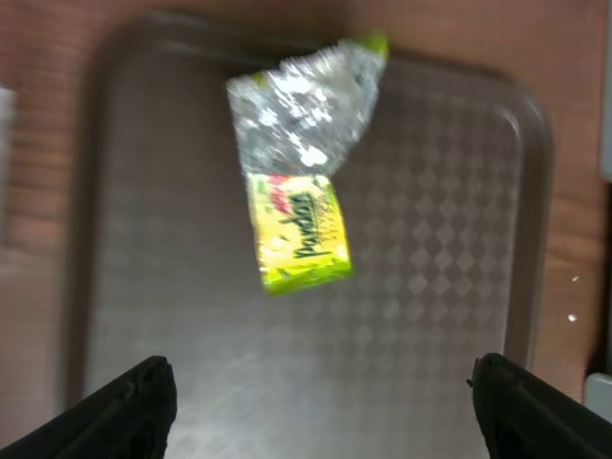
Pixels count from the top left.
where is the crinkled foil wrapper relative to the camera? answer as x, y, z in cm, using x forward, y right, z up.
(23.8, -1.1, 7.3)
